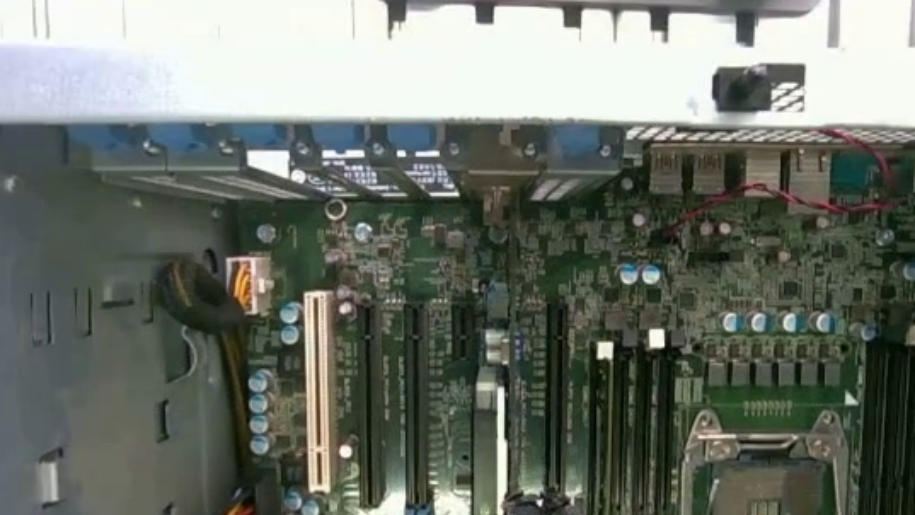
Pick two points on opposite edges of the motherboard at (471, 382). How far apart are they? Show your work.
Physical size ≈ 27.1 cm
Opposite edges: (251, 382), (866, 382)
Size in the image = 866 − 251 = 615 px
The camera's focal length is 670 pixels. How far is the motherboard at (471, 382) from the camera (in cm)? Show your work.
Distance = focal length × physical size / size in the image = 670 × 27.1 / 615 = 29.5 cm
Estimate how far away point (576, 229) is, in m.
0.29
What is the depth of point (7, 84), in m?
0.14
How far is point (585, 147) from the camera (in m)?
0.17
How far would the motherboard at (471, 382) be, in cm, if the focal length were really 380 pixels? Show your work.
Distance = focal length × physical size / size in the image = 380 × 27.1 / 615 = 16.7 cm
